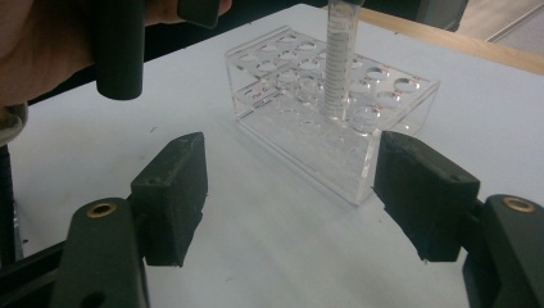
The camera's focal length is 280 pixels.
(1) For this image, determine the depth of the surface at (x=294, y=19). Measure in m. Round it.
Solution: ~0.47 meters
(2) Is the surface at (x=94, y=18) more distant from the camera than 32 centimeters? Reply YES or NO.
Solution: NO
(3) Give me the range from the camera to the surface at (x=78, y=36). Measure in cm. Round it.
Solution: ~15 centimeters
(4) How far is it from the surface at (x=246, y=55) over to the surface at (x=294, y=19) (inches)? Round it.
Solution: ~11 inches
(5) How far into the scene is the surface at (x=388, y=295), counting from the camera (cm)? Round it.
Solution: ~17 centimeters
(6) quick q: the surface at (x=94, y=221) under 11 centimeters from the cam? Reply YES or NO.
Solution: YES
